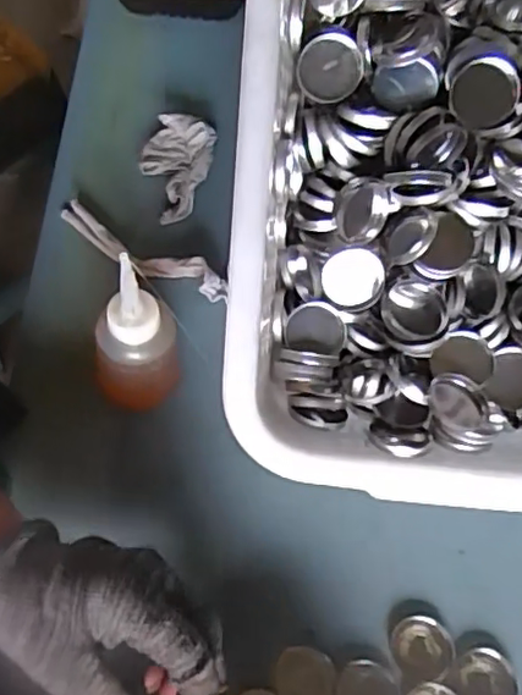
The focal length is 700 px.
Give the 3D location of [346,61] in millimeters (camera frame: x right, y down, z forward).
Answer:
(45, -159, 391)

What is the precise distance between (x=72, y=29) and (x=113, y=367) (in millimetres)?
1361

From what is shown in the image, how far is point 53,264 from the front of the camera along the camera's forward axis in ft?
1.669

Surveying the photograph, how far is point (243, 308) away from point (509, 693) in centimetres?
26.0

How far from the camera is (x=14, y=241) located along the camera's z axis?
4.536ft

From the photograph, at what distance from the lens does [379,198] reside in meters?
0.402

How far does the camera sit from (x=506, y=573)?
1.465 feet

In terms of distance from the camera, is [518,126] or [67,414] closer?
[518,126]

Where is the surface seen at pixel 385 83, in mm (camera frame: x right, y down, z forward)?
(68, -150, 402)

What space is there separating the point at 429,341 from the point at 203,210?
0.718ft

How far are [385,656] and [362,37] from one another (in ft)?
1.155

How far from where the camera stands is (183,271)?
50.2 cm

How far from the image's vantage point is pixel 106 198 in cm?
53.2

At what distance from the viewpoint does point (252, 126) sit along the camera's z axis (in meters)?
0.361

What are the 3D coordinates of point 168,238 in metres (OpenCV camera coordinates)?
(-0.074, -0.084, 0.528)

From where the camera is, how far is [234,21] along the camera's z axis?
62.1cm

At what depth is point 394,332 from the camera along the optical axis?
402mm

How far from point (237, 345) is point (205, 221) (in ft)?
0.597

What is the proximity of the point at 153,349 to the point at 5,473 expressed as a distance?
127mm
